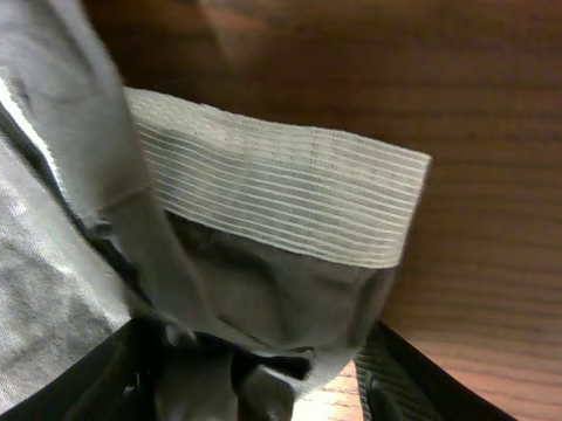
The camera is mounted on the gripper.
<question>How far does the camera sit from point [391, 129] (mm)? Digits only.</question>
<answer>82</answer>
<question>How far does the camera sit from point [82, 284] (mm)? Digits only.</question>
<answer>96</answer>
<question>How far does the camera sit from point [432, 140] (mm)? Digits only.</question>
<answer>82</answer>
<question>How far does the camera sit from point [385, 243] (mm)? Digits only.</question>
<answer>89</answer>
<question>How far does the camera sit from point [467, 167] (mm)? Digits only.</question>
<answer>84</answer>
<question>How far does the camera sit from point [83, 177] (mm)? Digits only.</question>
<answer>84</answer>
